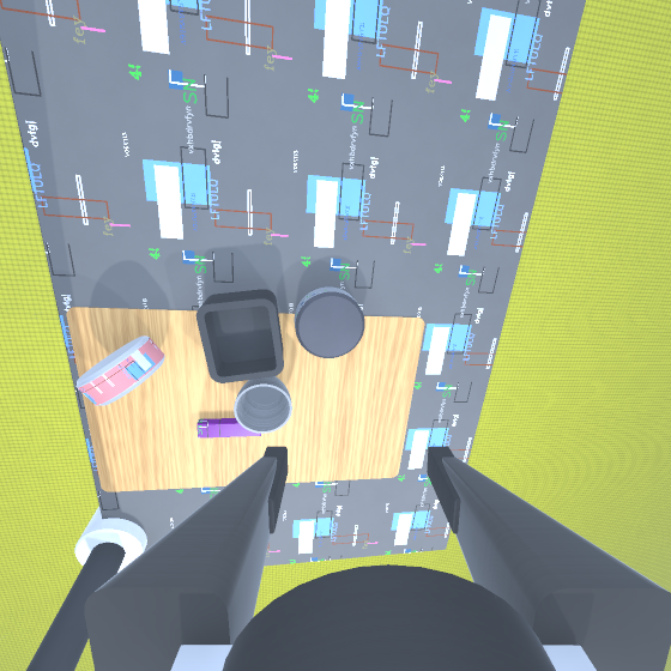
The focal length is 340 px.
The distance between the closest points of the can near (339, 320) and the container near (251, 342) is 18 mm.
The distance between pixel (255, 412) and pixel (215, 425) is 59 mm.
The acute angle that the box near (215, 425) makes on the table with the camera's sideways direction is 4 degrees.
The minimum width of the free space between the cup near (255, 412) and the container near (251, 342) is 5 mm.
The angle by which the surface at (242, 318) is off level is 0 degrees.
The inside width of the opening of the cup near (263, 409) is 64 mm.
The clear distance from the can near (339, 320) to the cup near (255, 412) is 53 mm.
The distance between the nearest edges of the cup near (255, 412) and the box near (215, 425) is 16 mm.
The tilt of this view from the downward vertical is 22 degrees.
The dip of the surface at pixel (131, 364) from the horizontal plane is 45 degrees.
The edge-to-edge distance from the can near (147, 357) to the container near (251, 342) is 47 mm.
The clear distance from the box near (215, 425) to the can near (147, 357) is 98 mm.
